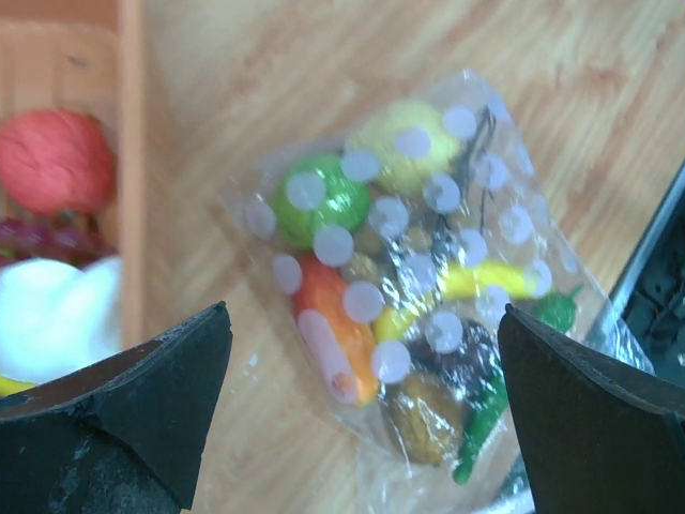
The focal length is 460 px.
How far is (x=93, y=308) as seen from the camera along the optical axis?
0.260 meters

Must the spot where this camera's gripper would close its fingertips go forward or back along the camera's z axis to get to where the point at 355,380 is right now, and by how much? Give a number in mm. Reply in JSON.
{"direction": "forward", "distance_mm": 144}

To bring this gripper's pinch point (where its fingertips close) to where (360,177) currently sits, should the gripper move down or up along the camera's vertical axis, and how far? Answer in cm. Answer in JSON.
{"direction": "up", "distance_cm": 7.1}

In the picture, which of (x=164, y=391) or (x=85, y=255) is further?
(x=85, y=255)

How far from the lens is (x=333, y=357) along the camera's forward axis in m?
0.299

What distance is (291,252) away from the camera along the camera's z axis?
0.312m

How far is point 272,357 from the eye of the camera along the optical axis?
351 millimetres

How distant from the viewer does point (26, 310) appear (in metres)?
0.250

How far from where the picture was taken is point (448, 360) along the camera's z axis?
296 millimetres

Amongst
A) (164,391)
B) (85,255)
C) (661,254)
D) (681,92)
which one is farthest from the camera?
(681,92)

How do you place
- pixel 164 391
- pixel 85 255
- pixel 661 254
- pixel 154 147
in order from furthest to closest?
1. pixel 661 254
2. pixel 85 255
3. pixel 154 147
4. pixel 164 391

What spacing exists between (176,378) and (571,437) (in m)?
0.087

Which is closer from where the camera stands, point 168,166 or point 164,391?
point 164,391

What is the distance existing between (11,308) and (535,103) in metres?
0.439

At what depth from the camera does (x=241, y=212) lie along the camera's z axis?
37.1 centimetres

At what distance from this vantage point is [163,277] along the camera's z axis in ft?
0.965

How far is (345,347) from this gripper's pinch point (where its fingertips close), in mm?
151

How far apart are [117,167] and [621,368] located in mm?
323

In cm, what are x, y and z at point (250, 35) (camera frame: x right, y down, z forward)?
(-7.9, -19.2, 40.7)

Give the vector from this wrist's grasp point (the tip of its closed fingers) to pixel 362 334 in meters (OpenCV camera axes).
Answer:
(0.006, 0.030, 0.143)

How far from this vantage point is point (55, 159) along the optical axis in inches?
11.15

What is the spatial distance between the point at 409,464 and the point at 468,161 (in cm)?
21.6

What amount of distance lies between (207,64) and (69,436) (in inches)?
15.09

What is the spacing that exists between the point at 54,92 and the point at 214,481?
1.001 ft

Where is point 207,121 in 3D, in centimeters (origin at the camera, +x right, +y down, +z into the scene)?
(-11.0, -11.0, 38.4)

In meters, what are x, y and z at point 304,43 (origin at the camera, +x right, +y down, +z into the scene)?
(-0.033, -0.189, 0.413)

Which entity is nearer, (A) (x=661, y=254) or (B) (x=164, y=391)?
(B) (x=164, y=391)
